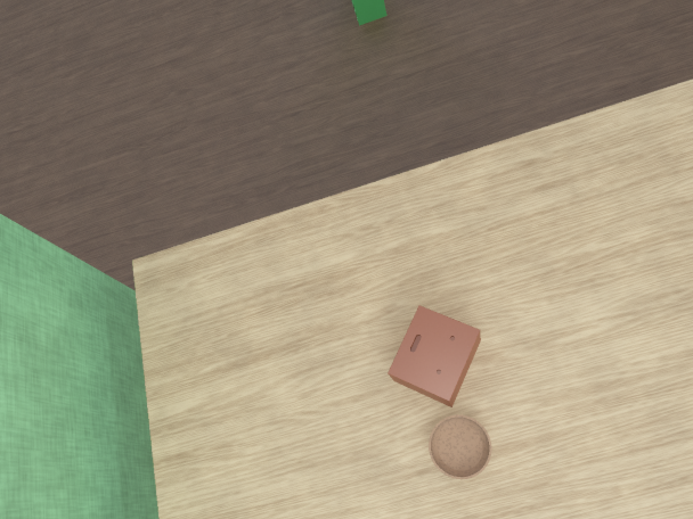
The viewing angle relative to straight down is 25 deg.
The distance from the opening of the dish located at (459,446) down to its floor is 17mm.
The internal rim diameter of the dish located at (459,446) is 75mm.
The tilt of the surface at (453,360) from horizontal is 0 deg.
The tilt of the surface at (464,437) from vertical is 90 deg.
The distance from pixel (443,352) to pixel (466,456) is 142mm.
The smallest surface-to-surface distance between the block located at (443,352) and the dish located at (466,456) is 12mm.
